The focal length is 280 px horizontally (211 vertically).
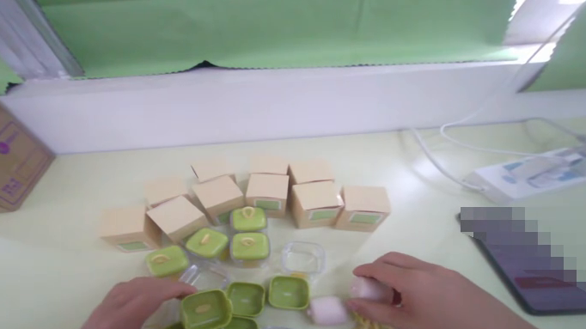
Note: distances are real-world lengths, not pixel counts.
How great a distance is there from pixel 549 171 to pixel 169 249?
0.511 metres

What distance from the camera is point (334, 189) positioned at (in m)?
0.359

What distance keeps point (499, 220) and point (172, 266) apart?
403 mm

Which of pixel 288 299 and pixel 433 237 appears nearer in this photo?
pixel 288 299

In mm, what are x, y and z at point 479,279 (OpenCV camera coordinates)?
(213, 179, 339)

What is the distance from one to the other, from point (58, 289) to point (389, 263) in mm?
417

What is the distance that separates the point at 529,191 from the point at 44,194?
2.337 ft

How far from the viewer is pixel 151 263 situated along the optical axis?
27.2 cm

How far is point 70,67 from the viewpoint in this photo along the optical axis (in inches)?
17.81

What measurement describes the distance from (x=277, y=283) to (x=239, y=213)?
0.116 meters

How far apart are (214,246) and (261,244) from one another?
5.6 centimetres

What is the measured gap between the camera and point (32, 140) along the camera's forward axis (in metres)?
0.417

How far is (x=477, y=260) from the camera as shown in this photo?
0.356m

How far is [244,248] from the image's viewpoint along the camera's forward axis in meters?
0.298

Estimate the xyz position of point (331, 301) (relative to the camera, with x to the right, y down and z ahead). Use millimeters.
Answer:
(39, 185, 271)

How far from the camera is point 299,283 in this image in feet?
1.009

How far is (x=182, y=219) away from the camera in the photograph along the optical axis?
0.304 m

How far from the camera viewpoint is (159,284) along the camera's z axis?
217 mm

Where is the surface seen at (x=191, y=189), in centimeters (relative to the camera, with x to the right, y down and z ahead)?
(-13.2, 4.3, 34.2)
